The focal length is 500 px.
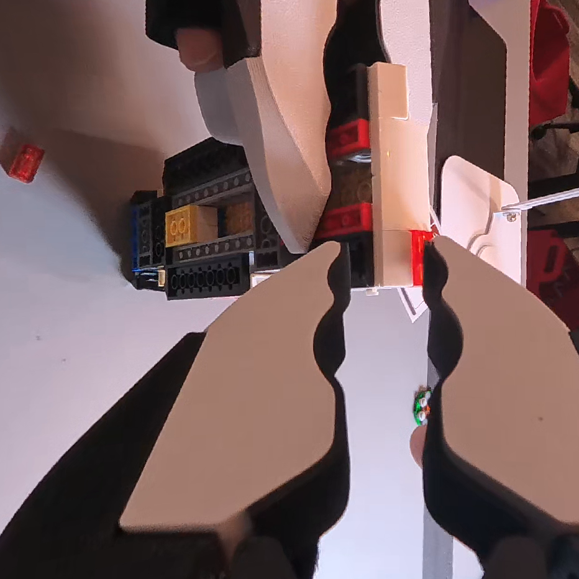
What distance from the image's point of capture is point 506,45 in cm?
55.8

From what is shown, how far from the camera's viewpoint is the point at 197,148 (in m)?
0.224

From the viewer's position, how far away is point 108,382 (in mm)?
274

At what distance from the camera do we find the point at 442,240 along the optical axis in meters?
0.119

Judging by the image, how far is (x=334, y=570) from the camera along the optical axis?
360 millimetres

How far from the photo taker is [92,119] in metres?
0.274

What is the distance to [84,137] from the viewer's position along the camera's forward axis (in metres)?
0.272

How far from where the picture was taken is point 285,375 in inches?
3.44

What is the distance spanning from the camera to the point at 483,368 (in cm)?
8.2
